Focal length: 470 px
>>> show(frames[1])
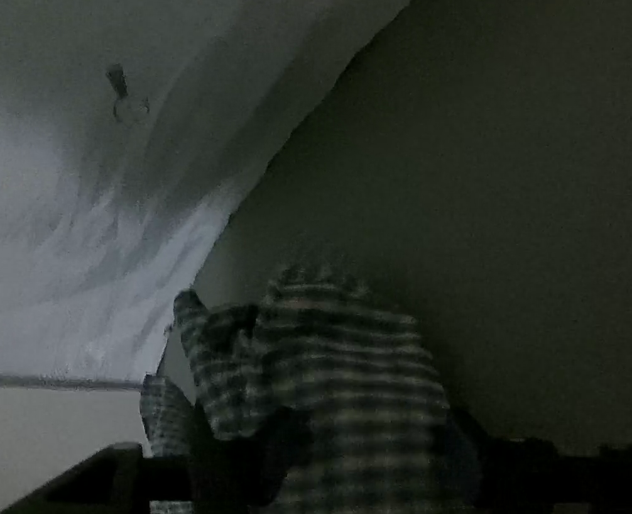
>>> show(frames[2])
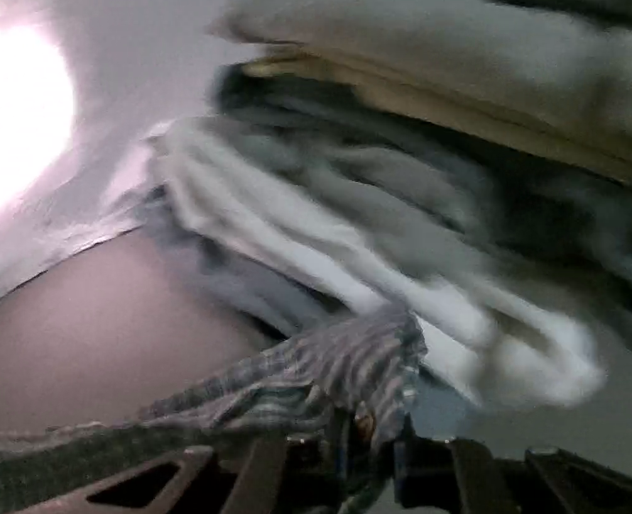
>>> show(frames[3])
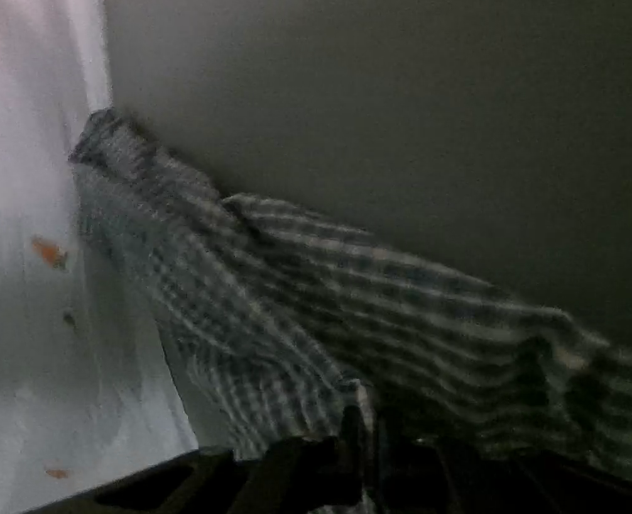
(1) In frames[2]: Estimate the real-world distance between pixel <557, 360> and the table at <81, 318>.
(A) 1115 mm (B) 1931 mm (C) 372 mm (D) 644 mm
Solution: (C) 372 mm
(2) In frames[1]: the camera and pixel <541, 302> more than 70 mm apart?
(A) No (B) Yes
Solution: (B) Yes
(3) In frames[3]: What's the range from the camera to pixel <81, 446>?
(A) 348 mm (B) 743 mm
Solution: (B) 743 mm
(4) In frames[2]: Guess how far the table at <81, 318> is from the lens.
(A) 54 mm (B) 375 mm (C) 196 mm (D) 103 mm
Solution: (B) 375 mm
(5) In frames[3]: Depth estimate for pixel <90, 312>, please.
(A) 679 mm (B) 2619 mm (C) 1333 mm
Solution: (A) 679 mm
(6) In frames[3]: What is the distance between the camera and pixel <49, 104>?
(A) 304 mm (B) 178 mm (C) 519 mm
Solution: (C) 519 mm
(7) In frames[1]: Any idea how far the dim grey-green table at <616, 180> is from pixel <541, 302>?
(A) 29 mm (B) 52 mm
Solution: (B) 52 mm
